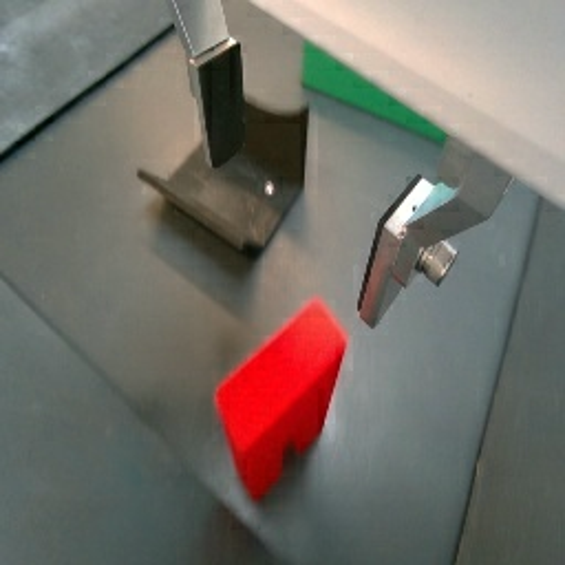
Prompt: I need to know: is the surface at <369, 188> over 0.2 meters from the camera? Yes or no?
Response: Yes.

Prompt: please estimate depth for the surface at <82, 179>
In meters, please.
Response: I'd estimate 0.362 meters.

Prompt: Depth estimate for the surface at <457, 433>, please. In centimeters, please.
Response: Somewhere near 24.9 centimeters.

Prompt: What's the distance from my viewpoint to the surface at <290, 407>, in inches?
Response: It's roughly 6.2 inches from the lens.

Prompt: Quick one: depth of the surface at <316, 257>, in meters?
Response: Close to 0.319 meters.

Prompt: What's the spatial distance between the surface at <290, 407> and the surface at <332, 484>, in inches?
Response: The distance is about 4.1 inches.

